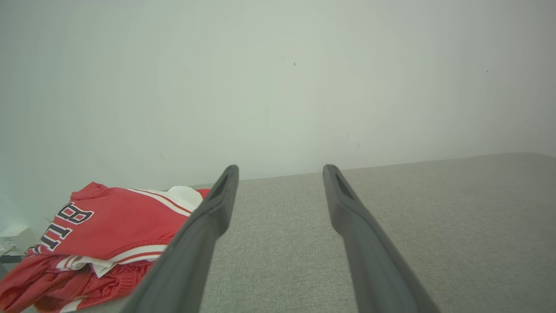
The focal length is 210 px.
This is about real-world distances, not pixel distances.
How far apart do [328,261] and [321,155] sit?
42.2 centimetres

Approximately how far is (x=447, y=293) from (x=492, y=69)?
2.341ft

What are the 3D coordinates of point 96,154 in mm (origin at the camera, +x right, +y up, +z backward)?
(-542, 35, -596)

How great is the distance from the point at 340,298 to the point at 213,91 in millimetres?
538

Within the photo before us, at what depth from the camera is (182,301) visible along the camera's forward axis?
2.12 inches

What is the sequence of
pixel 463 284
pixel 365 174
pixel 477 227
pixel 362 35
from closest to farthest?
pixel 463 284 < pixel 477 227 < pixel 365 174 < pixel 362 35

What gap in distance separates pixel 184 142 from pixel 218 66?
0.232 metres

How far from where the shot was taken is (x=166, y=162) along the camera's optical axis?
616 millimetres

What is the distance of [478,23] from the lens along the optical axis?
1.735 feet

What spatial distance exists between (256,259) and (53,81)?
71.8cm

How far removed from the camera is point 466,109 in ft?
2.014

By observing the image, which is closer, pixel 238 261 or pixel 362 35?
pixel 238 261

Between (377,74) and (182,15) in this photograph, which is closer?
(182,15)

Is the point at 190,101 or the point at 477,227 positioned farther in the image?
the point at 190,101

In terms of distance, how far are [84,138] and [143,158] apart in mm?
172

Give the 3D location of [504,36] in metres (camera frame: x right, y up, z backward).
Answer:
(0.635, 0.369, -0.544)

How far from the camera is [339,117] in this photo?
1.975ft

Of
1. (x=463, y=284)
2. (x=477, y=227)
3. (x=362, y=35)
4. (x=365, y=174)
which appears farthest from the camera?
(x=362, y=35)

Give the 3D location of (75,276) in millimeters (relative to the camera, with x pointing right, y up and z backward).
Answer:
(-240, -129, -231)

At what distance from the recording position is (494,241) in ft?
0.835

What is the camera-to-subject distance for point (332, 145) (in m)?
0.631

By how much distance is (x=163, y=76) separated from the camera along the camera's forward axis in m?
0.536

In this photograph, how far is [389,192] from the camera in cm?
37.2
